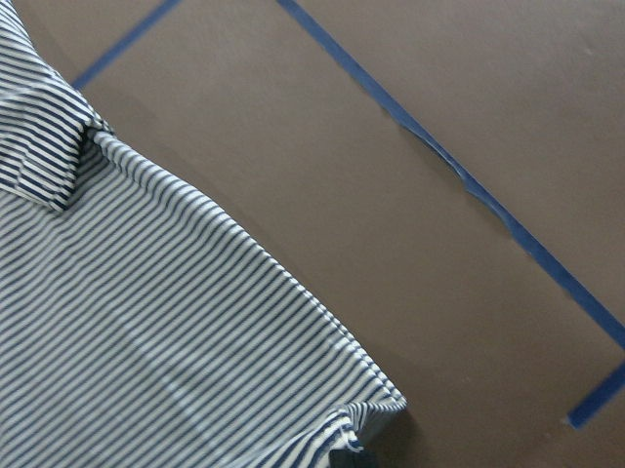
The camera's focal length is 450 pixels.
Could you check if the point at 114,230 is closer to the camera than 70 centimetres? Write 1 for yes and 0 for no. 1
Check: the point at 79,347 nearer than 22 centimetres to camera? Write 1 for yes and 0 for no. 0
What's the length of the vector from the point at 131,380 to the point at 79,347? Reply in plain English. Just about 4.4 centimetres.
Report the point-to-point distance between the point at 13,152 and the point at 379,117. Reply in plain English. About 25.1 centimetres, straight-line.
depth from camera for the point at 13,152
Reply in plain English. It's roughly 30.5 centimetres from the lens.
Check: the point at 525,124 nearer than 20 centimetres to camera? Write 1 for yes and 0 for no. 0
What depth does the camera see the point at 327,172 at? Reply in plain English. 31.2 centimetres from the camera.
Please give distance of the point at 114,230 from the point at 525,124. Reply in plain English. Just about 28.2 centimetres.
